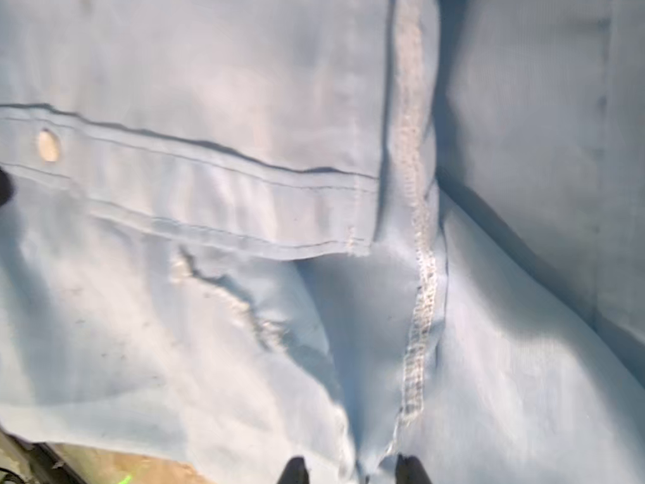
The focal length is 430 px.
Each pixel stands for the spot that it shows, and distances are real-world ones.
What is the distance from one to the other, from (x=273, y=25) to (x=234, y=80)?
1.8 cm

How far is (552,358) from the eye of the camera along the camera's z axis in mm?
108

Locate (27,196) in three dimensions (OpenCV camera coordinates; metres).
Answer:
(-0.116, -0.017, 0.177)

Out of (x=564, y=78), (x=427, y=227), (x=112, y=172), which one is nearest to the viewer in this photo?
(x=564, y=78)

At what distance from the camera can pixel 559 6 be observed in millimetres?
86

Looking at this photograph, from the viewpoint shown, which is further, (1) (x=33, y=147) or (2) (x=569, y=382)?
(1) (x=33, y=147)

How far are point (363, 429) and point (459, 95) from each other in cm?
10.2

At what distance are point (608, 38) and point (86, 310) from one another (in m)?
0.20

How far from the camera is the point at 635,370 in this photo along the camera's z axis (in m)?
0.10

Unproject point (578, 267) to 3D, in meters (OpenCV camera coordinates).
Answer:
(0.064, 0.006, 0.103)

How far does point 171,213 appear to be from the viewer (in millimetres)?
139

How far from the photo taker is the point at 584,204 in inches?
3.80

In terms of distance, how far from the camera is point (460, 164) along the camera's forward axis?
107 mm

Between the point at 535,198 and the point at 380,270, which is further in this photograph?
the point at 380,270

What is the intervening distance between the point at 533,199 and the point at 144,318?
0.508 feet

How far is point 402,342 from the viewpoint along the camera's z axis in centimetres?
12.9

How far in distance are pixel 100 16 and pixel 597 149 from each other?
14.0 cm

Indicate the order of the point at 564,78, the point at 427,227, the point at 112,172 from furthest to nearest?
the point at 112,172, the point at 427,227, the point at 564,78

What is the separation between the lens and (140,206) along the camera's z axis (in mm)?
146

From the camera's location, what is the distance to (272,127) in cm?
11.5

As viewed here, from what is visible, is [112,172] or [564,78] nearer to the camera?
[564,78]

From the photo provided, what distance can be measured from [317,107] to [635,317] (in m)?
0.09

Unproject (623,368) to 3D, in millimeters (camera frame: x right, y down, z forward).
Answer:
(77, 30, 104)
